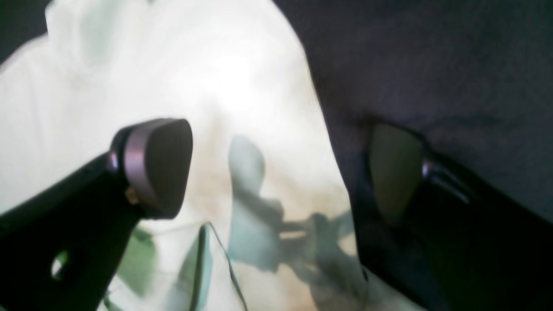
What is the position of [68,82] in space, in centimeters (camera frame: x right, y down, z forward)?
(-18.5, -6.5, 20.8)

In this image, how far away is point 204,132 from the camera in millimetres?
170

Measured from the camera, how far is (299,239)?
15.4cm

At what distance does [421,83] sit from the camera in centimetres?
12.4

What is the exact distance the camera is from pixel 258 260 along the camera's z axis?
164 mm

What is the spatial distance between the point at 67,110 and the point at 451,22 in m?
0.293

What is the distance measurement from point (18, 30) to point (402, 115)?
347 millimetres

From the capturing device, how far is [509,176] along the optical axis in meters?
0.115

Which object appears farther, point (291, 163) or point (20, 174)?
point (20, 174)

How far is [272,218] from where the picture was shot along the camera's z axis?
0.522 feet

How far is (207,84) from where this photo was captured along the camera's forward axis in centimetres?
16.6

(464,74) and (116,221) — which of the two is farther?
(464,74)

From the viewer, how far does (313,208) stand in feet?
0.490

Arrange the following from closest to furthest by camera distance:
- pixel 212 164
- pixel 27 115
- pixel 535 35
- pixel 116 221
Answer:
pixel 116 221 < pixel 535 35 < pixel 212 164 < pixel 27 115

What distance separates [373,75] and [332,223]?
90mm

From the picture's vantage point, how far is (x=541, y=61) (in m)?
0.107

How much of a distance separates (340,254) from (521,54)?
13.7cm

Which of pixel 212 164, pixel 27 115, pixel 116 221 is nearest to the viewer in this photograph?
pixel 116 221

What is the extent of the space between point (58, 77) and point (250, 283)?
0.244 m

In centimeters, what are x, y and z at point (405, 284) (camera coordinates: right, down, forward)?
(7.6, 7.6, 14.0)

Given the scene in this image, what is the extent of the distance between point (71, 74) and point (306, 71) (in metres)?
0.209

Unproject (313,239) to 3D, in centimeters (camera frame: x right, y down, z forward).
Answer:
(2.3, 5.3, 15.1)

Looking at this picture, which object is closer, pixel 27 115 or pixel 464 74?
pixel 464 74
